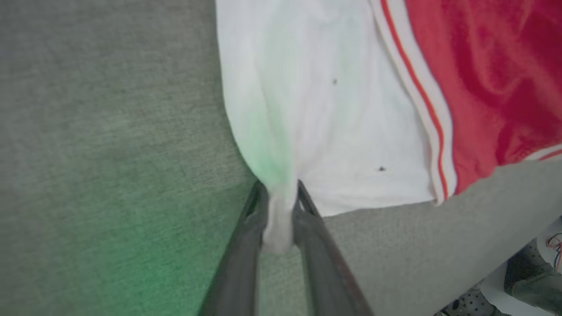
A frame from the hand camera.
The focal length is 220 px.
> From where this photo was taken, how far away is the spot at pixel (86, 219)?
Roughly 0.072 metres
> depth of the spot at pixel (390, 205)
Roughly 0.114 metres
> If I drew a straight line from the spot at pixel (390, 205) to the spot at pixel (99, 46), how long would it be?
Roughly 0.141 metres
> Checking: how far is the spot at pixel (157, 215) from my camera right now?
Roughly 0.079 metres
